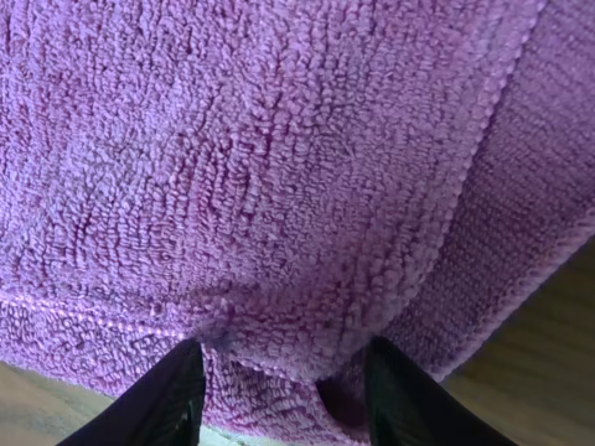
In the direction the fingers point, how far is the cloth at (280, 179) ahead of the jaws, in cm? Answer in JSON.
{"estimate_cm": 1.8}
Check the wrist cam and decide if the hand goes up or down to aim at the cloth. Answer in JSON.
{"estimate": "up"}
